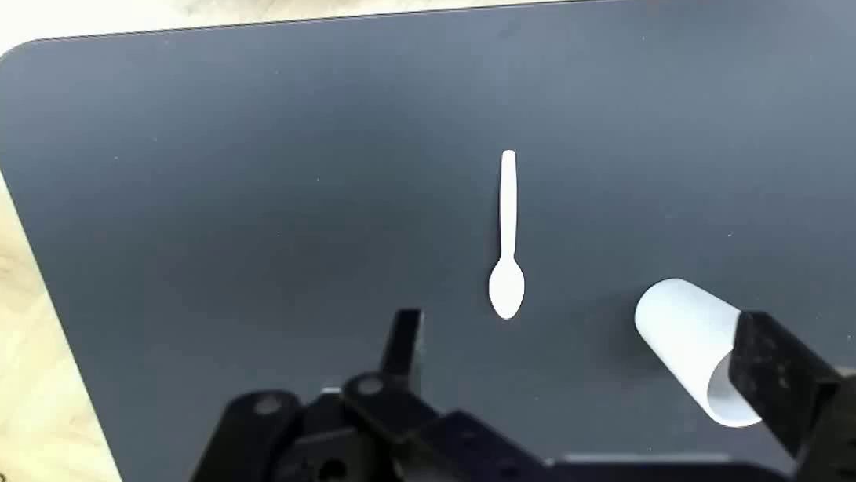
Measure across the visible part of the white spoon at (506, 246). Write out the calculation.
Physical size ~ 15.2 cm
Edges: (506, 150), (506, 319)
Apparent size = 319 - 150 = 169 px
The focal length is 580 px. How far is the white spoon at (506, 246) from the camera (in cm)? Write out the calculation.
Depth = focal length * physical size / apparent size = 580 * 15.2 / 169 = 52.2 cm
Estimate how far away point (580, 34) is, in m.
0.453
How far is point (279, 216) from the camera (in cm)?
45.1
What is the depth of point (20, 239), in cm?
112.5
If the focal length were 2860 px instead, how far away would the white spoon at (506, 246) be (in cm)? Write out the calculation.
Depth = focal length * physical size / apparent size = 2860 * 15.2 / 169 = 257.2 cm
